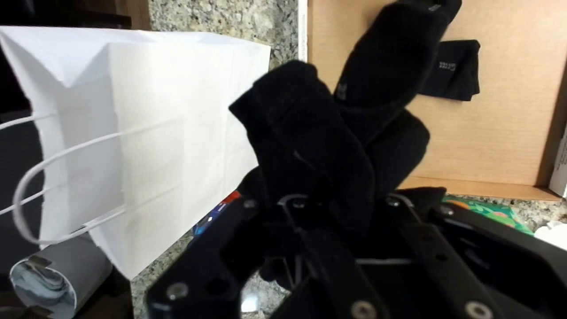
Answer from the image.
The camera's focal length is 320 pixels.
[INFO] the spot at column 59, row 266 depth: 1724 millimetres.
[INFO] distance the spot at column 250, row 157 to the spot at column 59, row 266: 1715 millimetres.
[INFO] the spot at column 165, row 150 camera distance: 329 millimetres.
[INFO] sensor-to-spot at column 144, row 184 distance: 311 millimetres.
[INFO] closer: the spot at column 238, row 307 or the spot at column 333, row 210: The spot at column 238, row 307.
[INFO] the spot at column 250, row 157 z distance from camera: 575 millimetres.
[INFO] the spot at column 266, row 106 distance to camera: 132 millimetres.
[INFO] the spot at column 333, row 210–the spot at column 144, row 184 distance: 243 millimetres.
